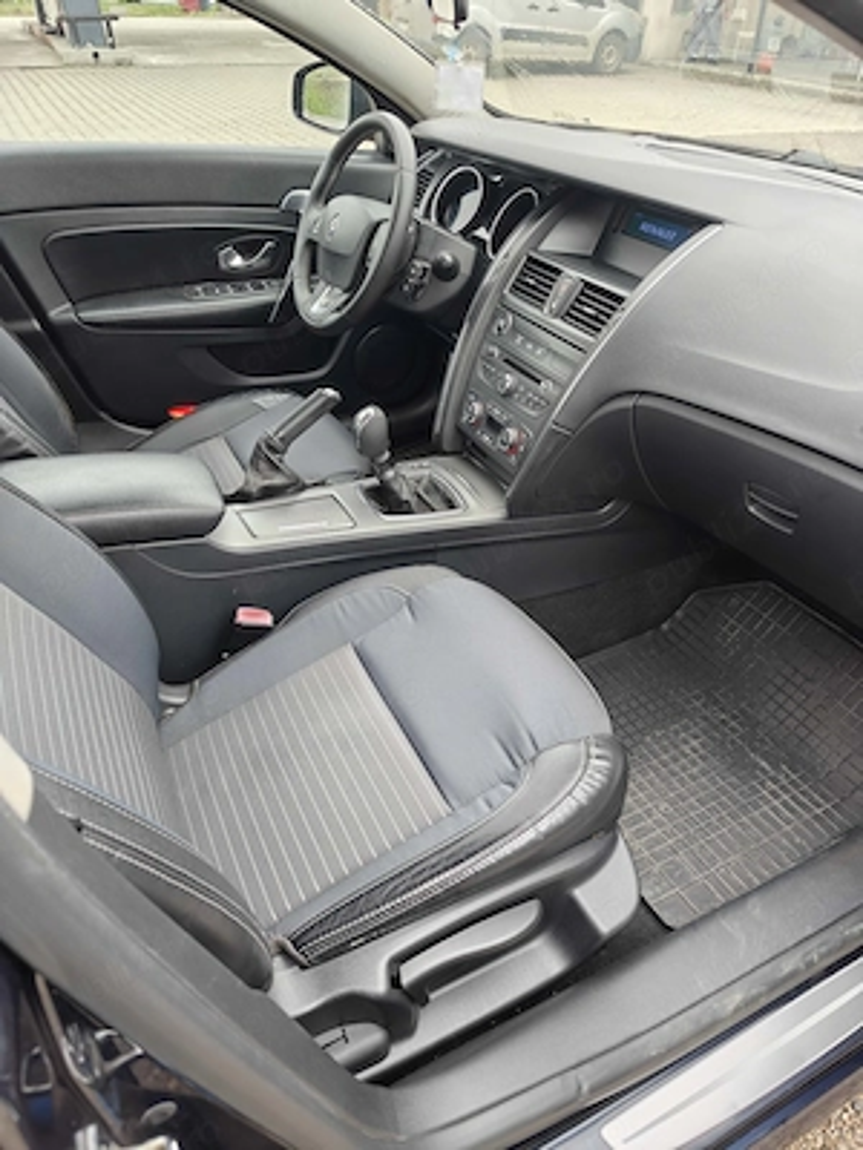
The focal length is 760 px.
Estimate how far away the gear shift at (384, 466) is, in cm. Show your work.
Opposite edges: (365, 406), (400, 513)
Actual size ~ 17.9 cm
Size in the image = sqrt((400 - 365)**2 + (513 - 406)**2) = 113 px
Distance from the camera = focal length * actual size / size in the image = 760 * 17.9 / 113 = 120.4 cm
